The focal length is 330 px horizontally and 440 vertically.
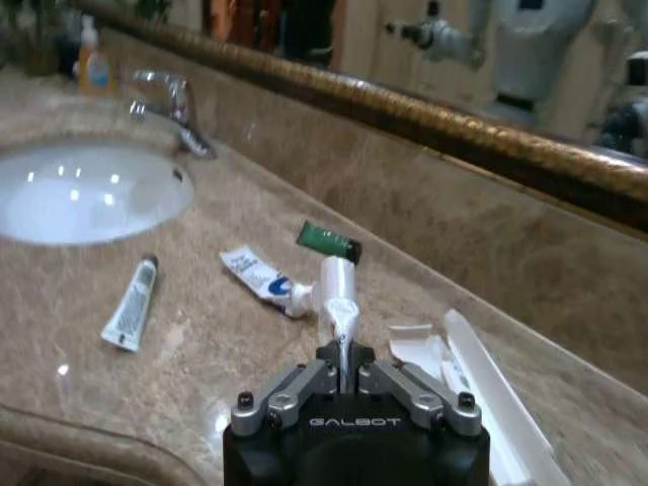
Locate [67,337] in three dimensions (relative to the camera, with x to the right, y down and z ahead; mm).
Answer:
(-272, 69, 343)

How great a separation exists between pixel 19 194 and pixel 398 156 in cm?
66.3

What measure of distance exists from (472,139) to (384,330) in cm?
19.7

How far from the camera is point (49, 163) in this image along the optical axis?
67.3 cm

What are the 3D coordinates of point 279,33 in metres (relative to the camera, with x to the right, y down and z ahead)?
(-0.205, -0.722, 1.455)

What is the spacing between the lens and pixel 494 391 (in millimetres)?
304

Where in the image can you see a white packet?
[336,301]

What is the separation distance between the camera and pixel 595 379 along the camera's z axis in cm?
37.0

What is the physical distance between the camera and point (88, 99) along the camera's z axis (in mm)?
891

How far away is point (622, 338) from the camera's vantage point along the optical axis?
0.36m

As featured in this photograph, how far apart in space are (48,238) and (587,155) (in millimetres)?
700

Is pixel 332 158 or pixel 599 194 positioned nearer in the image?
pixel 599 194

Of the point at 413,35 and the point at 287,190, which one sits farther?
the point at 413,35

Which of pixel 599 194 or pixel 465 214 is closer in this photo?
pixel 599 194

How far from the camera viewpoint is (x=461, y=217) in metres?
0.45

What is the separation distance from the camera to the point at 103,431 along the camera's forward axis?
0.28 m

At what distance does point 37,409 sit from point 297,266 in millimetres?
294

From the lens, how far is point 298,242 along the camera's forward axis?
1.690ft
